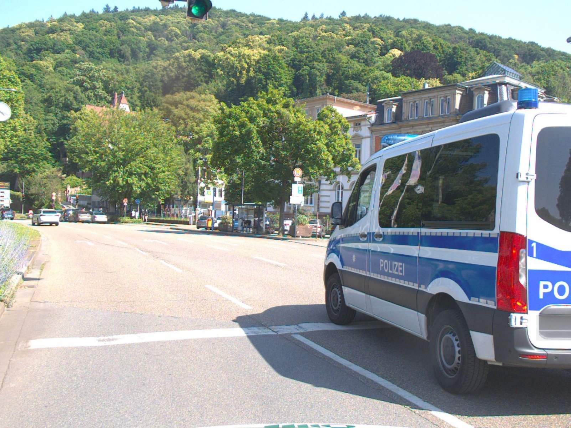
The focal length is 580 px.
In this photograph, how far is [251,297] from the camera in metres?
10.5

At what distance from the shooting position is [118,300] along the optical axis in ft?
32.6

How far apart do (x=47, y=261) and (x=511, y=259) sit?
16090 mm

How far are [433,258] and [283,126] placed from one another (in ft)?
121

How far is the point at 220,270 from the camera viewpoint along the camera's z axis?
15.4 meters

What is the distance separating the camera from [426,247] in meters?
5.62

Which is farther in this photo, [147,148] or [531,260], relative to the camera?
[147,148]

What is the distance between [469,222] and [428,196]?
0.90m

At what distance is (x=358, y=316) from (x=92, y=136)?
7326cm

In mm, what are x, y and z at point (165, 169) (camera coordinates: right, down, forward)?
(-15273, -5395, 73244)

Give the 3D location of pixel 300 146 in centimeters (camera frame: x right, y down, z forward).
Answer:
(99, -425, 3826)

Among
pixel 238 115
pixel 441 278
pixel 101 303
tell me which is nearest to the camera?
pixel 441 278

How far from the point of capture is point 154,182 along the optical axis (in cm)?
7477

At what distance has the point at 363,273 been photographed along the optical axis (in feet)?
23.7

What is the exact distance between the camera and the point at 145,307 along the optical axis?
9.29 m

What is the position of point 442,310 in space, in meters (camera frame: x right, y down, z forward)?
(1.46, 0.86, 5.40)

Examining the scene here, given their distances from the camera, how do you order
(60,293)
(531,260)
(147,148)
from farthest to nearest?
1. (147,148)
2. (60,293)
3. (531,260)

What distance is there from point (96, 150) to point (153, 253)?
54.1 meters

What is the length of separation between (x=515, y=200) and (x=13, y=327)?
21.8 ft

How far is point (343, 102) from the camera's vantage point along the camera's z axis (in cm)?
6674

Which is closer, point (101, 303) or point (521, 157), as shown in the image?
point (521, 157)

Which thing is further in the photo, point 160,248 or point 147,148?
point 147,148

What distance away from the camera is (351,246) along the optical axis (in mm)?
7705
